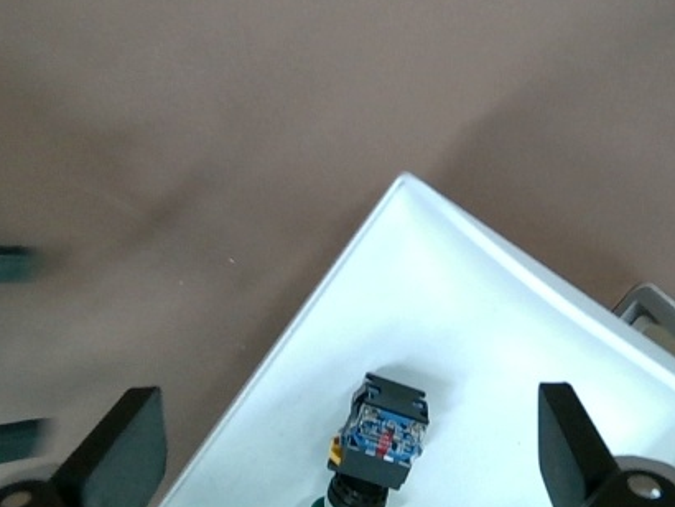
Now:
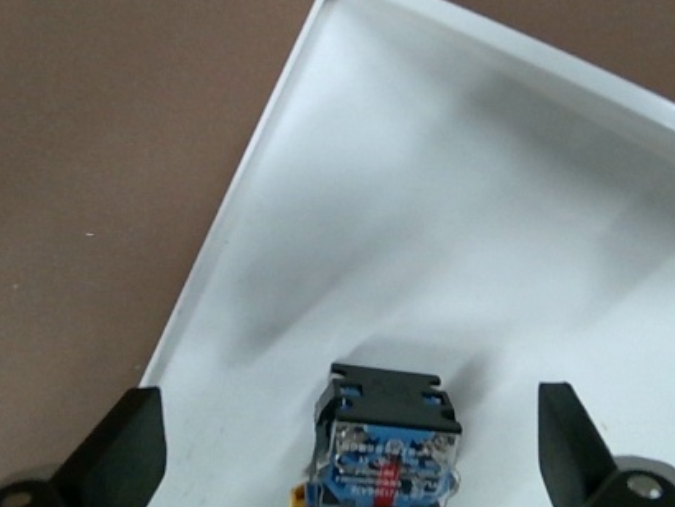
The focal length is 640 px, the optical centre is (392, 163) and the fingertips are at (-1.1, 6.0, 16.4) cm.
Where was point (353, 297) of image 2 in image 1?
[385, 341]
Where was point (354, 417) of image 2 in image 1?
[374, 404]
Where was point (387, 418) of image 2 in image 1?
[391, 408]
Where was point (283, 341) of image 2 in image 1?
[342, 356]
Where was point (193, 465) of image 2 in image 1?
[280, 412]
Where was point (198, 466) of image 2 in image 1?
[282, 414]
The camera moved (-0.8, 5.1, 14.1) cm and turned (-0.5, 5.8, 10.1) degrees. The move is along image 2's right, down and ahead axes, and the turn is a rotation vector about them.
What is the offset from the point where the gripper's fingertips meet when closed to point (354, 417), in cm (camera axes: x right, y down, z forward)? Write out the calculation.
Same point in image 1: (374, 404)
Lens distortion: small, but there's too little parallax to triangulate reliably
Depth by eye ≈ 16.4 cm
Right of the camera = (x − centre x) × depth / focal length = (354 − 392) × 16.4 / 640 = -1.0 cm
Down from the camera = (y − centre y) × depth / focal length = (417 − 163) × 16.4 / 640 = 6.5 cm
From the fingertips = (right, down, depth) − fingertips = (-1.0, 6.5, 16.4) − (-1.1, 6.0, 16.4) = (0.1, 0.5, 0.0) cm
Would closing now pinch that exact spot? yes
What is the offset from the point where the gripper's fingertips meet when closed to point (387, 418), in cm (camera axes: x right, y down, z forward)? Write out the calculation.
Same point in image 1: (391, 408)
Lens distortion: small, but there's too little parallax to triangulate reliably
Depth by eye ≈ 16.6 cm
Right of the camera = (x − centre x) × depth / focal length = (387 − 392) × 16.6 / 640 = -0.1 cm
Down from the camera = (y − centre y) × depth / focal length = (418 − 163) × 16.6 / 640 = 6.6 cm
From the fingertips = (right, down, depth) − fingertips = (-0.1, 6.6, 16.6) − (-1.1, 6.0, 16.4) = (1.0, 0.6, 0.2) cm
Would closing now pinch that exact spot? yes
